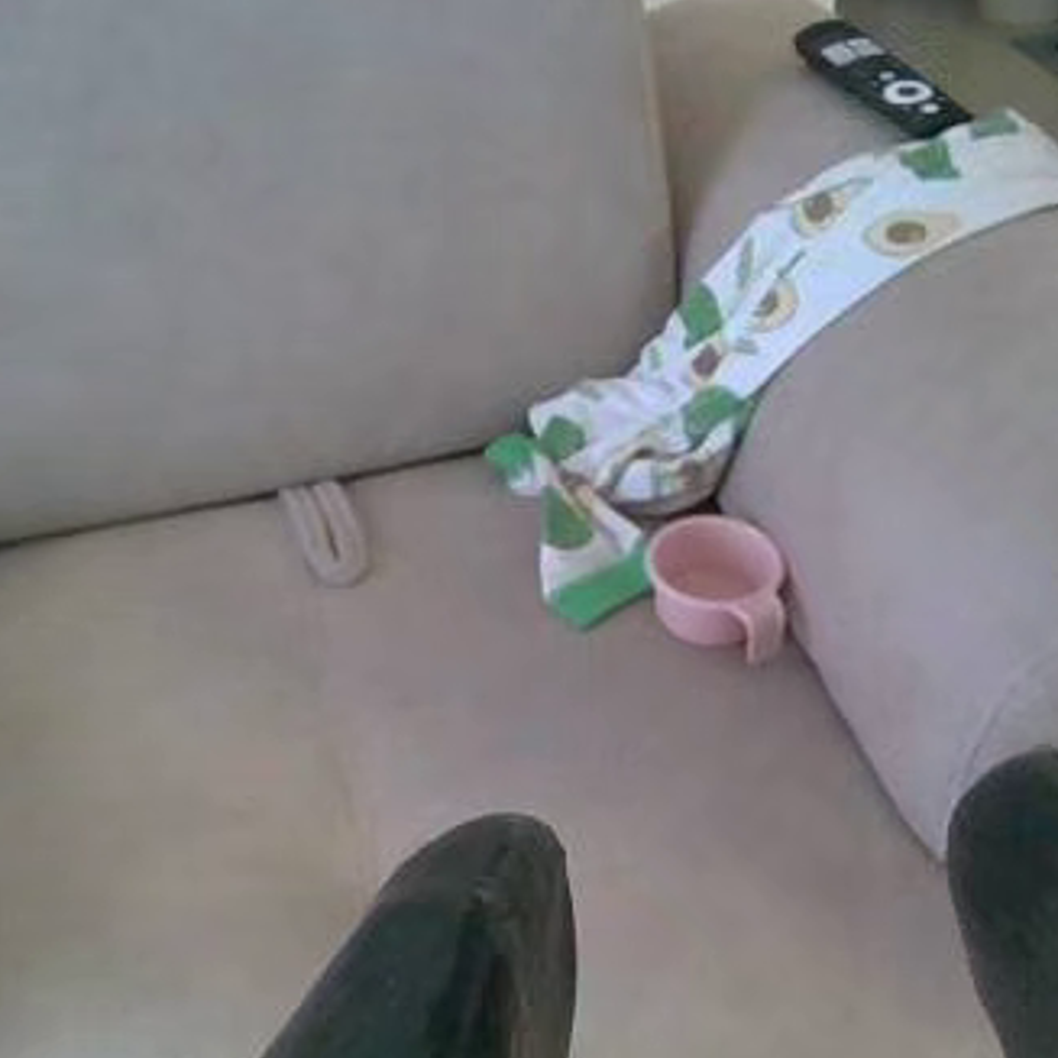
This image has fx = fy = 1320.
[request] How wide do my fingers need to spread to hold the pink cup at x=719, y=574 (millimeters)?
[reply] 70 mm, roughly.
